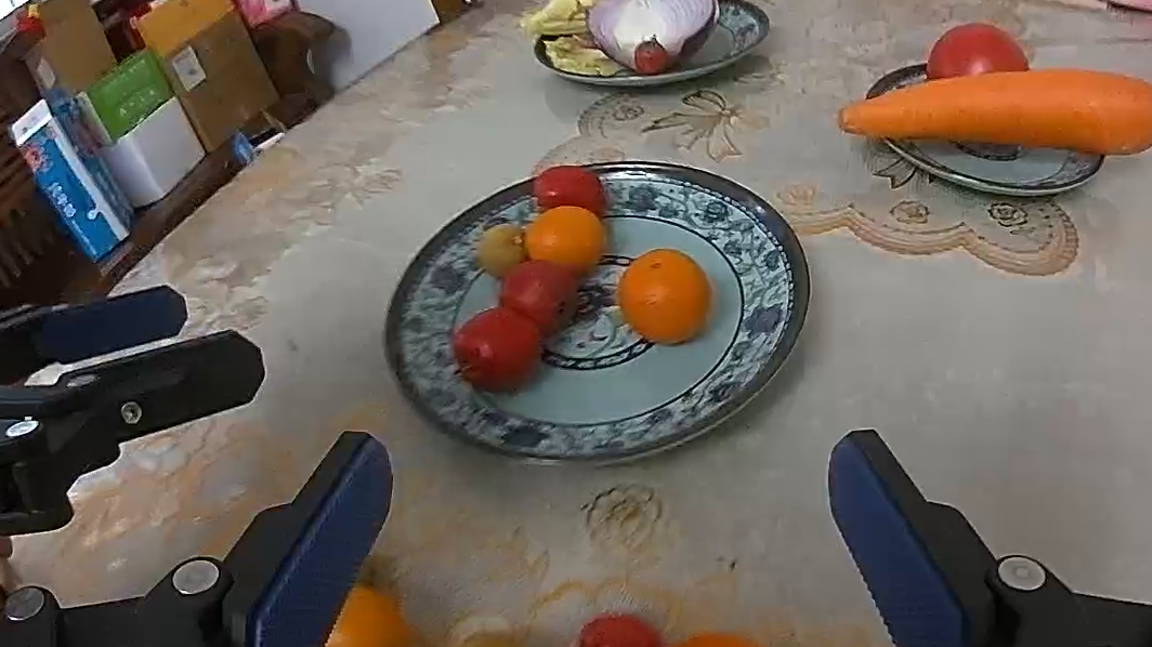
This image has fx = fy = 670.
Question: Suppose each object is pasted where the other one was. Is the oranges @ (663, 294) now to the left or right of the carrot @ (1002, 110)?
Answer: Right.

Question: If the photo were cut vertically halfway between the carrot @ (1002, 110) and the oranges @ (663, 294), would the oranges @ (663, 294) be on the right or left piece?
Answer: Left.

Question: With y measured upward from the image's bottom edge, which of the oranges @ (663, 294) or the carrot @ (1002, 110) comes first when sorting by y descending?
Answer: The carrot.

